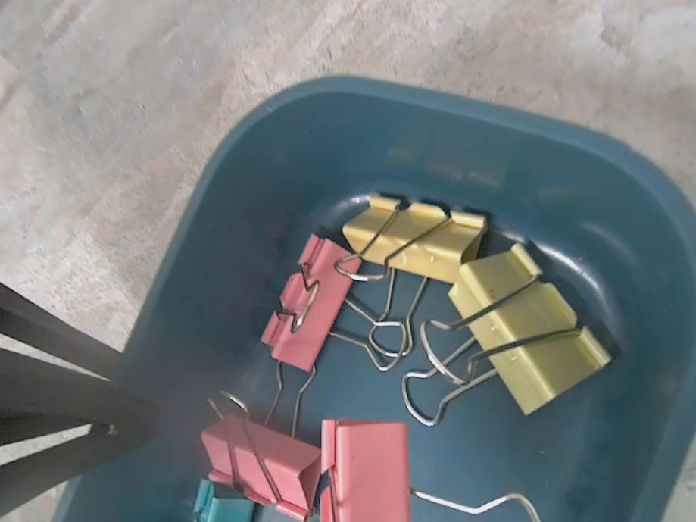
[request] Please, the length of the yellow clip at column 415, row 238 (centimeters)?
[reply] 5.3 cm
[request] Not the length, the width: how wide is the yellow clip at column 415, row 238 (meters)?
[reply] 0.026 m
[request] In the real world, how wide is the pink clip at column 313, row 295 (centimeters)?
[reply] 2.6 cm
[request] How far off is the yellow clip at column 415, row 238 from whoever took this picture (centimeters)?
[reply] 19.3 cm
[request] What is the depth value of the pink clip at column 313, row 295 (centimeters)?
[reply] 20.9 cm
